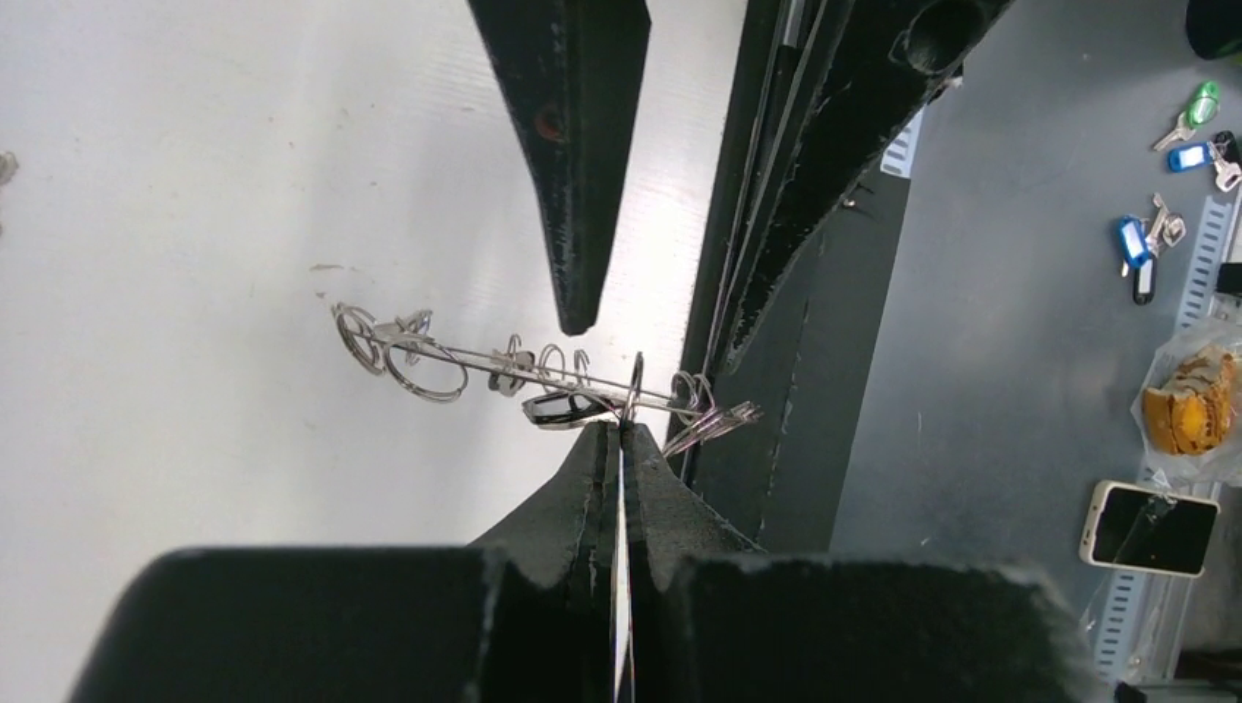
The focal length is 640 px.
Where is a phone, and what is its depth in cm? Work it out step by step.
Pixel: (1148, 527)
Edges: (1140, 570), (1156, 493)
Span in the image = √((1156 - 1140)² + (570 - 493)²) = 79 px
Actual span ≈ 7.7 cm
Depth = focal length × actual span / span in the image = 640 × 7.7 / 79 = 62.4 cm
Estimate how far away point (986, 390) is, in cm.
53.5
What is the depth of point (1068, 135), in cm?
53.1
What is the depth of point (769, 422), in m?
0.473
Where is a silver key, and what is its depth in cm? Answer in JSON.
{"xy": [1184, 131], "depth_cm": 56.6}
